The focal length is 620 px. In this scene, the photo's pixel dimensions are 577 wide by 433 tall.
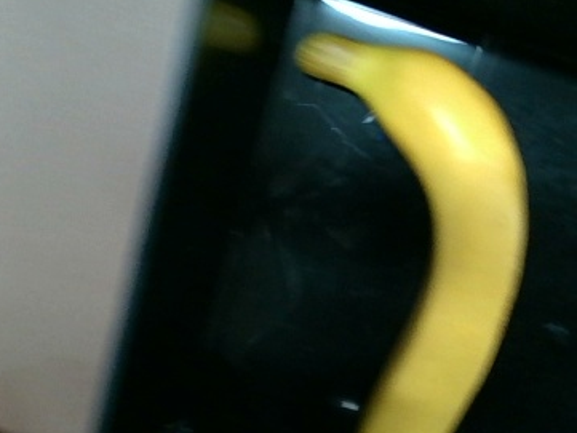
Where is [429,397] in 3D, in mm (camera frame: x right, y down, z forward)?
(57, 73, 244)

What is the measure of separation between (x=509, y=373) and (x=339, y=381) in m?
0.079

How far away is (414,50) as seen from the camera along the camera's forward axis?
240 millimetres

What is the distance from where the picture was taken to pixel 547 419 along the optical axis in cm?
27.6

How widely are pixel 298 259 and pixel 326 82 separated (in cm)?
7.8

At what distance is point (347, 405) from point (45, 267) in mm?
158

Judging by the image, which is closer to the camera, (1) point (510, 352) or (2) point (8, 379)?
(1) point (510, 352)

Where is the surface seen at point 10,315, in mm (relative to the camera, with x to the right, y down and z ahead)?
(-135, 49, 307)

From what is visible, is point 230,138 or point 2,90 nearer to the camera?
point 230,138

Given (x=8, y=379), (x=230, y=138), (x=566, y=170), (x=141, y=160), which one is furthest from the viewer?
(x=8, y=379)

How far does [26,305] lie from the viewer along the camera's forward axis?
30.5cm

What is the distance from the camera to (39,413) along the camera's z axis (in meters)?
0.316

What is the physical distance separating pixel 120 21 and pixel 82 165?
65 mm

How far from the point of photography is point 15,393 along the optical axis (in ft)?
1.036

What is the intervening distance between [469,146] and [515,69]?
4.8cm

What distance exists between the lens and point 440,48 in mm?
252

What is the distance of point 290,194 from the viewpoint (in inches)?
10.75

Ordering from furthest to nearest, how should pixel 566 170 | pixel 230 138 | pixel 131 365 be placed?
pixel 566 170 → pixel 230 138 → pixel 131 365

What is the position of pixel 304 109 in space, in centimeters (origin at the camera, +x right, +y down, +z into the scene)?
(0.7, -4.5, 26.5)

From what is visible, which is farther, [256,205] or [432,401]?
[256,205]

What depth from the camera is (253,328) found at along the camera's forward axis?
0.948ft

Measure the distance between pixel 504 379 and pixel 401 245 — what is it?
8.0 centimetres

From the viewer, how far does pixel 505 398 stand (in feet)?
0.910
